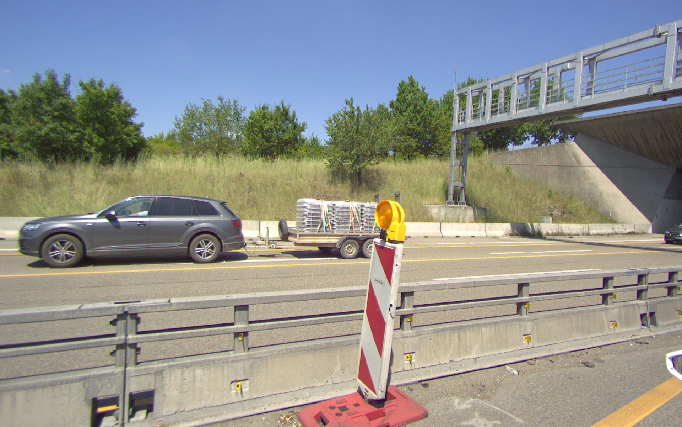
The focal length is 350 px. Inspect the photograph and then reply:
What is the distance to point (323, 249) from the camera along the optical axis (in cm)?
1227

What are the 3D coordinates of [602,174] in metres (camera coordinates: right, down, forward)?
(24.61, -3.75, 33.27)

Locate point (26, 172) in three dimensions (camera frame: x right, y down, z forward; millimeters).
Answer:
(-15753, -2055, 17351)

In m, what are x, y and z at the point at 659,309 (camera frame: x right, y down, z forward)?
(4.43, 1.25, 4.90)

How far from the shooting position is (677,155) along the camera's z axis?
3118 centimetres

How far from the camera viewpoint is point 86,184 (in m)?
17.6

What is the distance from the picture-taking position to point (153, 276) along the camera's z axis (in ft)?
23.0

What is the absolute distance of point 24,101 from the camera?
61.0 ft

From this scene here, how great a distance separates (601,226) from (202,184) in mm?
29683

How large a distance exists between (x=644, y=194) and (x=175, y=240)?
39.4 metres

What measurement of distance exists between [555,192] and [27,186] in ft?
124

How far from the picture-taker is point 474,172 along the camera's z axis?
1268 inches

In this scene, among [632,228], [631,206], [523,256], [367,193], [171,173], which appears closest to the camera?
[523,256]

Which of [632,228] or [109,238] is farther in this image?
[632,228]

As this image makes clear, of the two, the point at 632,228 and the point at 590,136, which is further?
the point at 590,136

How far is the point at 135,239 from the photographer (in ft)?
27.8

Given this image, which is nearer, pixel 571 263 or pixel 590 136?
pixel 571 263

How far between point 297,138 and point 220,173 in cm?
1043

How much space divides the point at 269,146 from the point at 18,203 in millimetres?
14626

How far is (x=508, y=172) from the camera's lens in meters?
33.8

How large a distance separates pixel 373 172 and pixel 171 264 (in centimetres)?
2028

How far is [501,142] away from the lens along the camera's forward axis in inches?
1619

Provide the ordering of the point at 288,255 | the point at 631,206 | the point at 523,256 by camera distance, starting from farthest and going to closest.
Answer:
the point at 631,206, the point at 523,256, the point at 288,255
